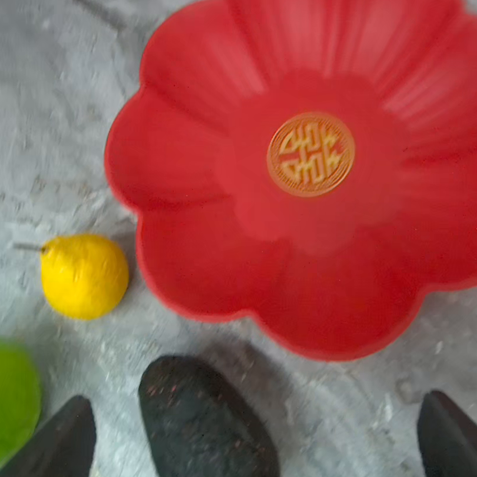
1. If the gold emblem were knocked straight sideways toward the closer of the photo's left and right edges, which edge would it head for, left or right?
right
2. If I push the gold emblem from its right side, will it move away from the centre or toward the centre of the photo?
toward the centre
